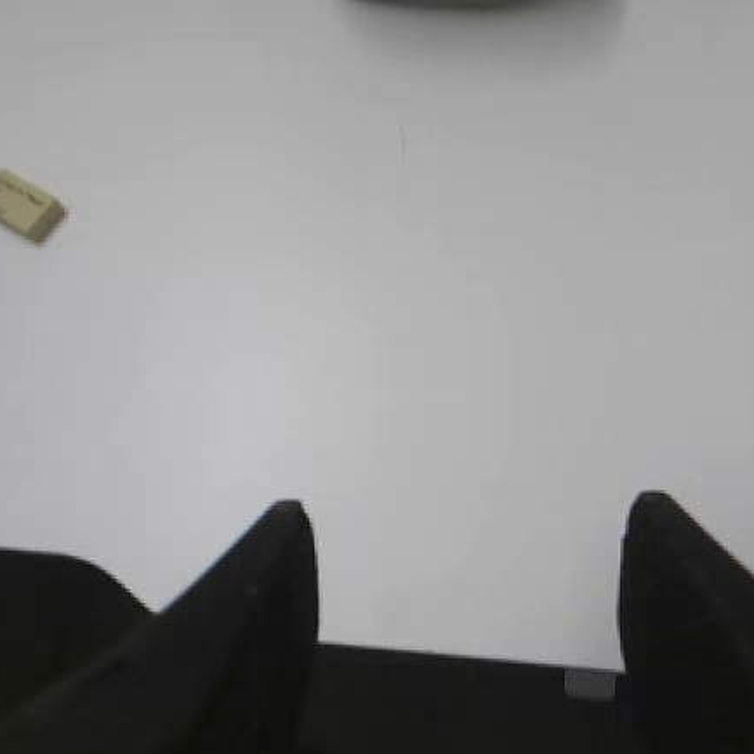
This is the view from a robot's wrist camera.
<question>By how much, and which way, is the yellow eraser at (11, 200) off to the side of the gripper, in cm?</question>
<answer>left by 20.0 centimeters</answer>
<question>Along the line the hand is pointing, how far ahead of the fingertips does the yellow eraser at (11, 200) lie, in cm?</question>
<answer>~28.6 centimeters</answer>
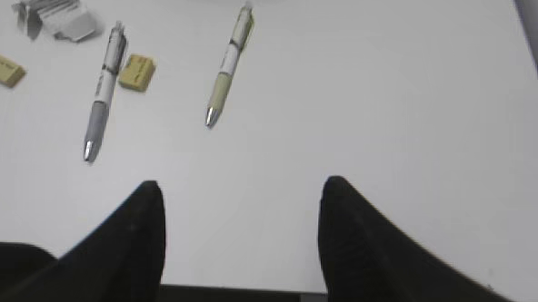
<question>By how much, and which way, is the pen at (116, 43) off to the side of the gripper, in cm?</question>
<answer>left by 11.3 centimeters</answer>
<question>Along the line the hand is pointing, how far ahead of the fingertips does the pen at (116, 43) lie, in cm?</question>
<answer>~31.0 centimeters</answer>
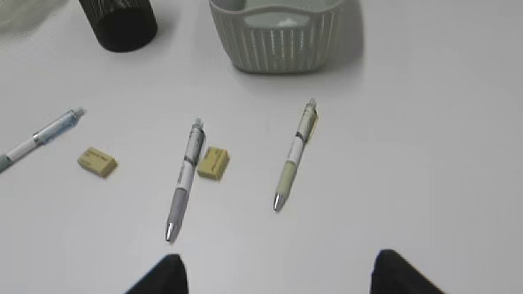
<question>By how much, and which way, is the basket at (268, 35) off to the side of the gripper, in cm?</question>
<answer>left by 0.5 centimeters</answer>
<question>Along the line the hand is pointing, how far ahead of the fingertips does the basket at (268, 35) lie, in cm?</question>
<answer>~38.2 centimeters</answer>
